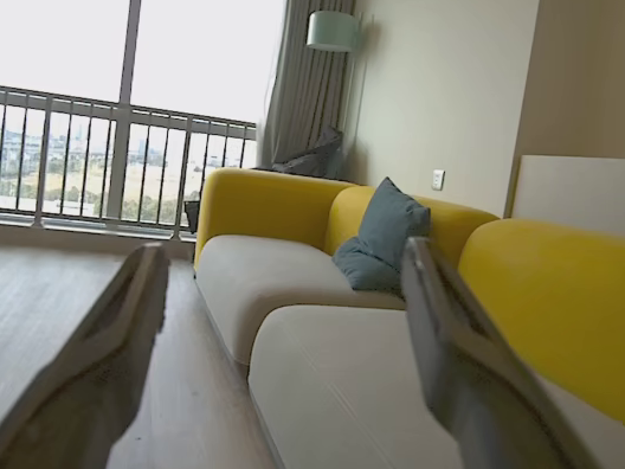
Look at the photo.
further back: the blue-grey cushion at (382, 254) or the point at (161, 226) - The point at (161, 226).
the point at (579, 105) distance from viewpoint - 1.76 meters.
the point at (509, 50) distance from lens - 1.79 meters.
